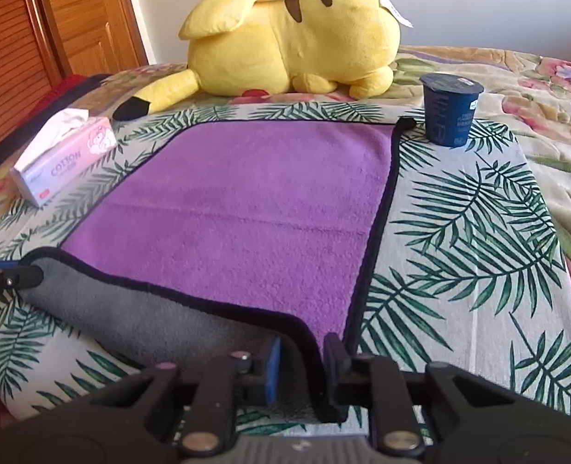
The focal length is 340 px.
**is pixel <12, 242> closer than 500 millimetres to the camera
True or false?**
True.

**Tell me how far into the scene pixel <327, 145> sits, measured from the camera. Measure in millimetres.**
337 millimetres.

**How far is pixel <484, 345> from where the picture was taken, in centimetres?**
15.9 centimetres.

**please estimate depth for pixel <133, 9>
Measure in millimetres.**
1446 millimetres.

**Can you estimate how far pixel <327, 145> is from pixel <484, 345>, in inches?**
9.6 inches.

